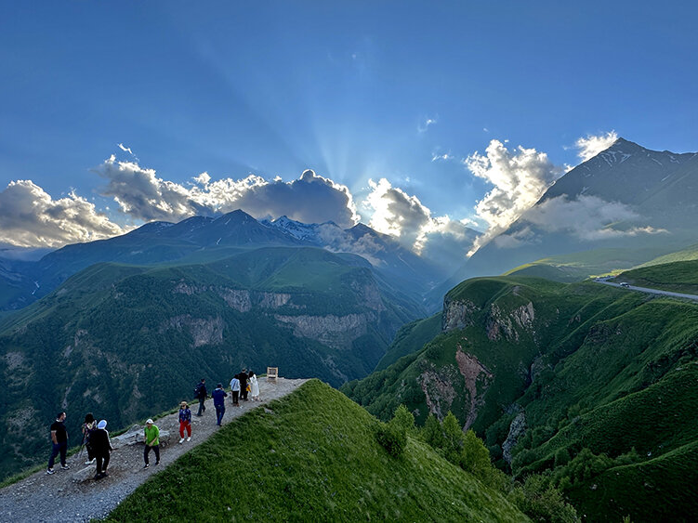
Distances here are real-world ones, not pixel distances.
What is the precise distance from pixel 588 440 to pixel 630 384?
25155 millimetres

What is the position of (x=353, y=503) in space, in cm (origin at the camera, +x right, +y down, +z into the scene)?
(9, 1876, 2450)

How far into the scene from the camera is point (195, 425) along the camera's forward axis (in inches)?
1024

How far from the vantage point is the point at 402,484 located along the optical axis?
102ft

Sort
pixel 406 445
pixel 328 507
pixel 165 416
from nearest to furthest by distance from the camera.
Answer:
pixel 328 507 → pixel 165 416 → pixel 406 445

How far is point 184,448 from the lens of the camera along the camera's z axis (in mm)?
22073

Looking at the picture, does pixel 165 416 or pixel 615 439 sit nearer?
pixel 165 416

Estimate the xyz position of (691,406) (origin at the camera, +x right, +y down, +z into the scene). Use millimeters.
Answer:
(59082, 26089, 62053)

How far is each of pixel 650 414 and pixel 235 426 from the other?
7740cm

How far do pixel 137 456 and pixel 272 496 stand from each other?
9.95 meters

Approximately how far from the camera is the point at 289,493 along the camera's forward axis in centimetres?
2165

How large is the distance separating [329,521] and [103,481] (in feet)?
47.8

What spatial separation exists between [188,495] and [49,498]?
7837mm

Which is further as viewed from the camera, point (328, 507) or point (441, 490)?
point (441, 490)

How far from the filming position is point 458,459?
166 ft

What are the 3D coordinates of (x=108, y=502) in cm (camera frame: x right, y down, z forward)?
(-1310, 1316, 1610)

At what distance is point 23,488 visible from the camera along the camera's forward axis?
17.9m

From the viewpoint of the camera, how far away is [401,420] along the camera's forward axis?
219 ft

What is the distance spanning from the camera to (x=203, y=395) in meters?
27.7

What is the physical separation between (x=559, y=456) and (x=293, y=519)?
228 ft

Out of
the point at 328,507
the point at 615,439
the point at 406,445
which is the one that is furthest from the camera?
the point at 615,439

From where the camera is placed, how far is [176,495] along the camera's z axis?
678 inches
